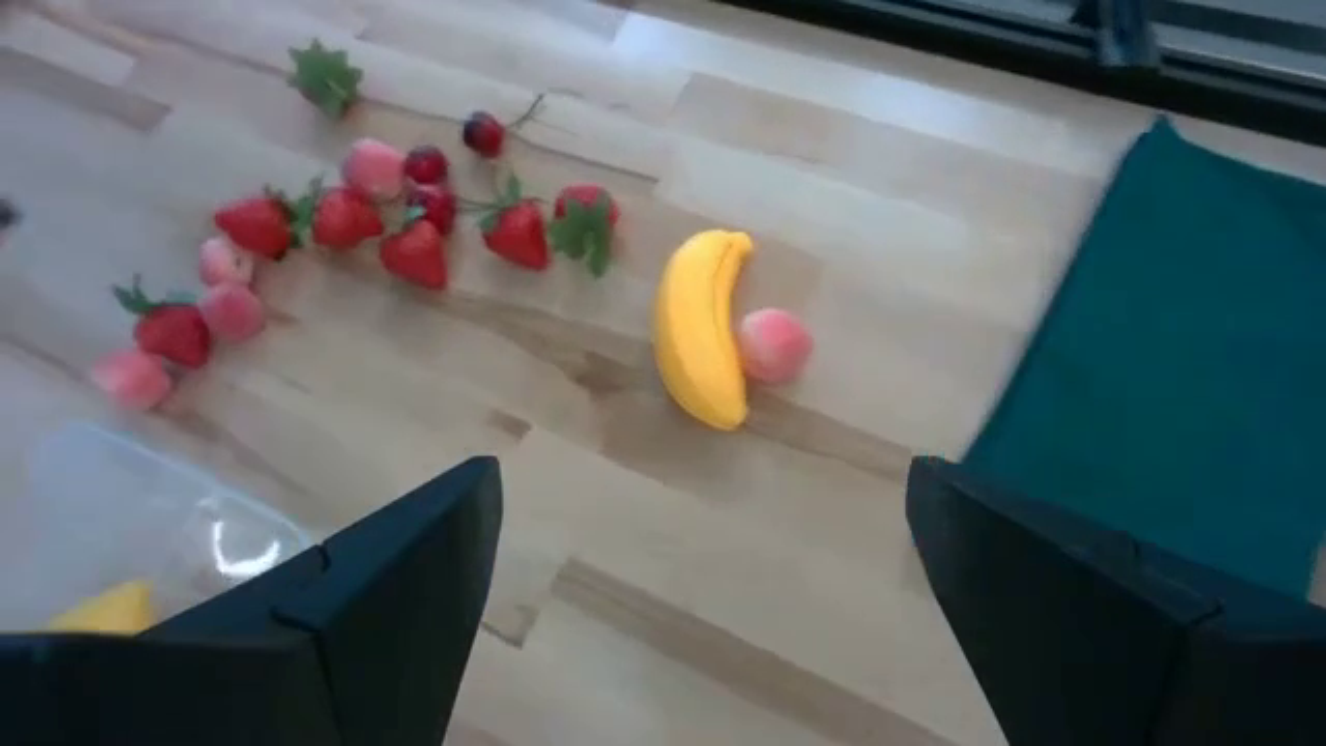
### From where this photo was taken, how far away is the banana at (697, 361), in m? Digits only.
0.283

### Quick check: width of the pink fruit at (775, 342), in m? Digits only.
0.032

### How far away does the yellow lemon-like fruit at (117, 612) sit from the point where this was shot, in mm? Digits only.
266

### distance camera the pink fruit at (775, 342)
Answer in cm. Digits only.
28.6

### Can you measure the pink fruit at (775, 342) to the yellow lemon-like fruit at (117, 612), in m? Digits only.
0.288

